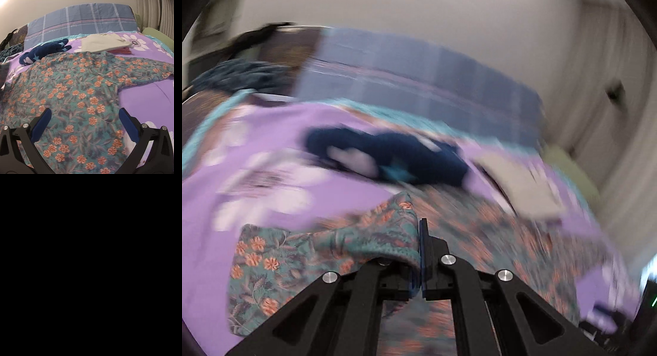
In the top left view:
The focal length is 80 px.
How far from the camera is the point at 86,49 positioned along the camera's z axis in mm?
311

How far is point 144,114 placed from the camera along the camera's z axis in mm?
141

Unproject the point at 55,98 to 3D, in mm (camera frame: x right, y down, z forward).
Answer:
(-85, 32, 209)

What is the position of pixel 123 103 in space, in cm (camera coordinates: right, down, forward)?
(8.2, 3.7, 16.7)

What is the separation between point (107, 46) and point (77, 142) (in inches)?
13.15

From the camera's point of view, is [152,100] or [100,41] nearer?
[152,100]

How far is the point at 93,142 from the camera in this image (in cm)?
13.2

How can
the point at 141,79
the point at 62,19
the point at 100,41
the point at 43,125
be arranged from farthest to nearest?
1. the point at 62,19
2. the point at 100,41
3. the point at 141,79
4. the point at 43,125

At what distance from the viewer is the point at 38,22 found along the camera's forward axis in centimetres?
68.7

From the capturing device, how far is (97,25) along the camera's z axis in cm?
74.8

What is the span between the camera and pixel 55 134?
15.0 centimetres

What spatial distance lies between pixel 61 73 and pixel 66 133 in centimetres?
19.6

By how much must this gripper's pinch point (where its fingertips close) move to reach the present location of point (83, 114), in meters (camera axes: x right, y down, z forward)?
(-0.006, 0.027, 0.042)

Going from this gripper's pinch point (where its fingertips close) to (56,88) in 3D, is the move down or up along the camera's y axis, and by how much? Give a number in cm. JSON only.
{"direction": "up", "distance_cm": 2.9}

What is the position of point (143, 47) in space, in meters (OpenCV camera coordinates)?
(0.401, -0.268, 0.422)

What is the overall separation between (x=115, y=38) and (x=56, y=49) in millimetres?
316

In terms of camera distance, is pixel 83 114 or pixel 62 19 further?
pixel 62 19

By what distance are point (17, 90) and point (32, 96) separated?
0.380 ft

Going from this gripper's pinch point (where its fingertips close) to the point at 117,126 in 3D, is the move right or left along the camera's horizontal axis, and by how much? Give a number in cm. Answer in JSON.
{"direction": "right", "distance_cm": 6.1}

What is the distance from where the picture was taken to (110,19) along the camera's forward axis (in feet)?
2.370

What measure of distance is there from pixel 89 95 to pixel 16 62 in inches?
28.41

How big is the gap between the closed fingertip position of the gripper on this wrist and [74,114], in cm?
5.9

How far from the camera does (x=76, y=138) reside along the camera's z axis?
0.143m

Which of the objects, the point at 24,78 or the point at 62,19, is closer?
the point at 24,78

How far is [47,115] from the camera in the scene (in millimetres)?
94

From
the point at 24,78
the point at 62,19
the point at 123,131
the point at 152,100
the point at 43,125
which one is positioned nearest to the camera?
the point at 43,125

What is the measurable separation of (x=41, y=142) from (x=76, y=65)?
25.9cm
